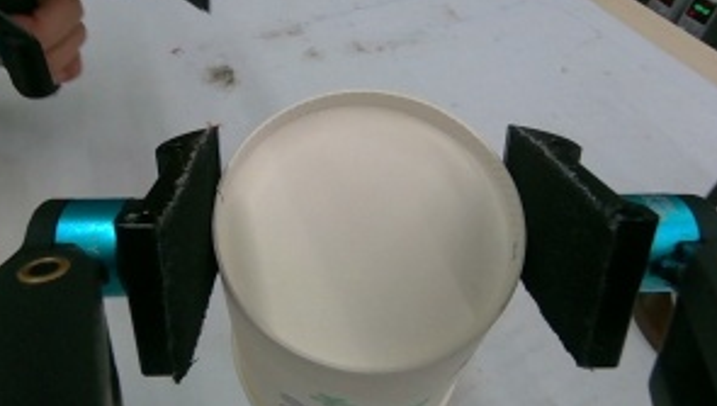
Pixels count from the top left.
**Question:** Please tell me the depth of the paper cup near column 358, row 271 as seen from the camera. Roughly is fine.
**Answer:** 89mm

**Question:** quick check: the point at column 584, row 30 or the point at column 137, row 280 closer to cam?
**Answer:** The point at column 137, row 280

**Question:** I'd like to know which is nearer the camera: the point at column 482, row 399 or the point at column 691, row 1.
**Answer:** The point at column 482, row 399

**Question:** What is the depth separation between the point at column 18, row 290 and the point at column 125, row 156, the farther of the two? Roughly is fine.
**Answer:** 276mm

